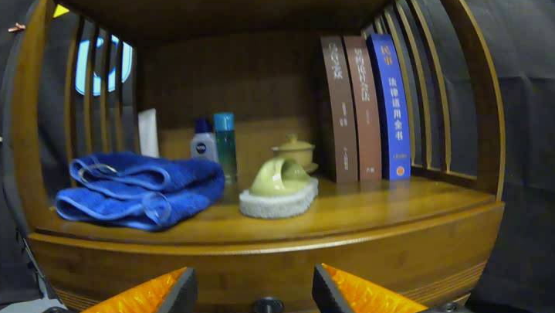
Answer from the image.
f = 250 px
Operator: Estimate the depth separation of the blue towel at 137,188 relative to the closed drawer at 264,273. (Unit: cm)
Robot: The additional distance from the camera to the blue towel at 137,188, beyond the closed drawer at 264,273, is 5.9 cm.
Operator: Estimate the depth separation of the tabletop at 372,199 relative to the surface at 289,304. (Unit: cm)
Robot: The additional distance from the camera to the tabletop at 372,199, beyond the surface at 289,304, is 10.0 cm.
Operator: Estimate the depth separation of the surface at 345,155 relative to the surface at 96,183. (Unit: cm)
Robot: The additional distance from the camera to the surface at 345,155, beyond the surface at 96,183, is 14.5 cm.
Operator: What's nearer the camera in this picture, the surface at 85,20 or the surface at 86,270?
Robot: Looking at the surface at 85,20 and the surface at 86,270, the camera sits closer to the surface at 86,270.
Operator: How far off is the surface at 86,270 from the tabletop at 372,199? (Unit: cm)
Robot: As the crow flies, the tabletop at 372,199 to the surface at 86,270 is 31.7 cm.
Operator: Straight-line distance, the surface at 96,183 to the surface at 85,20? (Unit: cm)
Robot: The vector from the surface at 96,183 to the surface at 85,20 has a length of 33.2 cm.
